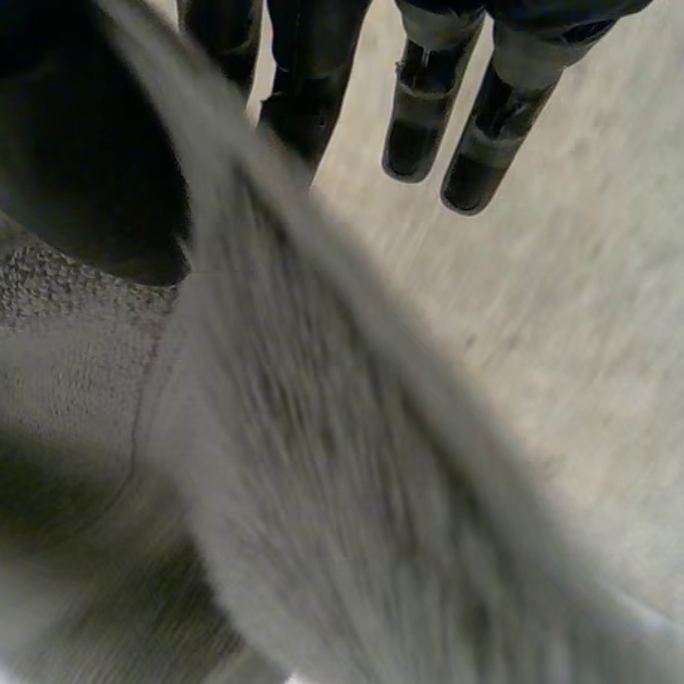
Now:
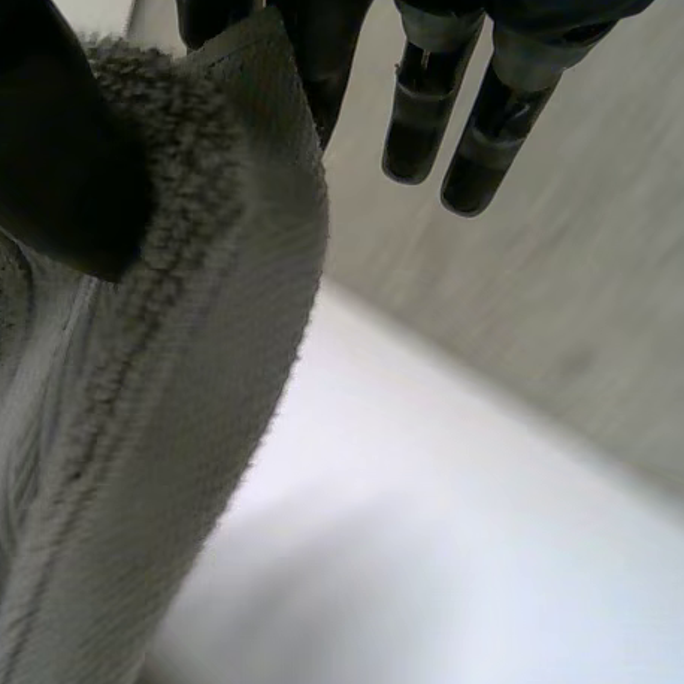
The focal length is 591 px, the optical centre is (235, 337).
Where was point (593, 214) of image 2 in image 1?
[553, 307]
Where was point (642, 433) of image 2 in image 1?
[627, 528]
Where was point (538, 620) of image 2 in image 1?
out of view
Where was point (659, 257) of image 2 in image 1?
[621, 349]
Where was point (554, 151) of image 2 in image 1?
[509, 247]
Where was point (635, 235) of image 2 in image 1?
[595, 327]
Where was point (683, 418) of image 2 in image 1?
[665, 511]
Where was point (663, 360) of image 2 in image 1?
[638, 451]
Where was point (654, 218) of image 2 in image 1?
[612, 311]
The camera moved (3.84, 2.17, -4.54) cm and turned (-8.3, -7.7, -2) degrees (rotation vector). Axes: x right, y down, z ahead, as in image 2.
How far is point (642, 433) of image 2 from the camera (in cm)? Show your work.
Match in image 1: (627, 528)
Lens distortion: small
Corrected for the turn = (627, 528) rotated by (8.3, 7.7, 2) degrees = (728, 467)
Shift in x = 728 - 642 = 86 px
Pixels from centre = 728 - 235 = 493 px
Depth = (focal length · move right - pixels from centre · move ahead) / shift = (591 · 3.84 - 493 · (-4.54)) / 86 = (2269.44 - (-2238.22)) / 86 = 4507.66 / 86 = 52.4 cm
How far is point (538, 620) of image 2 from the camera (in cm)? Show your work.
Match in image 1: out of view, so can't triangulate
Estimated depth ≈ 39.3 cm
